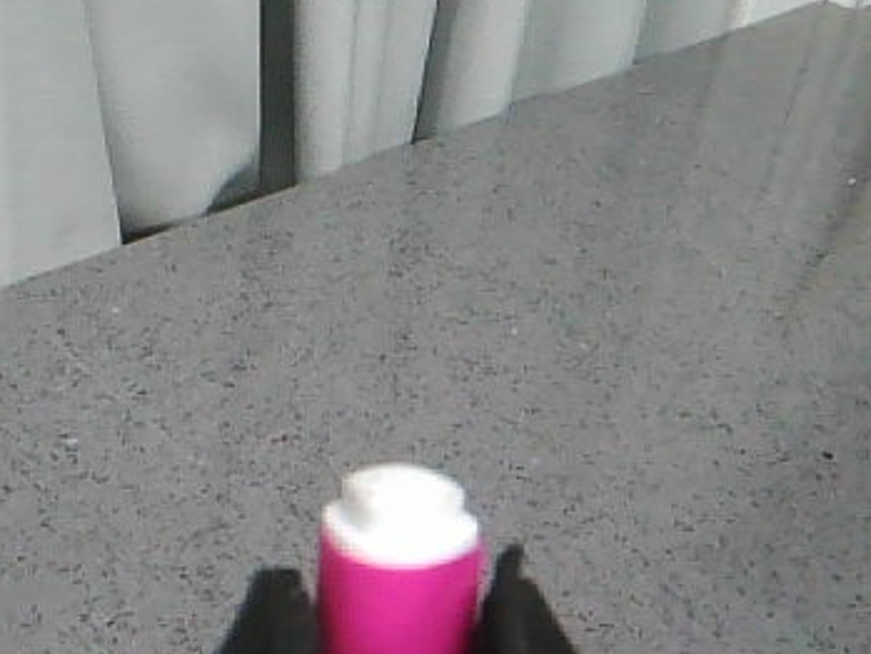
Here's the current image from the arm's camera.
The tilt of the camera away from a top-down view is 56 deg.
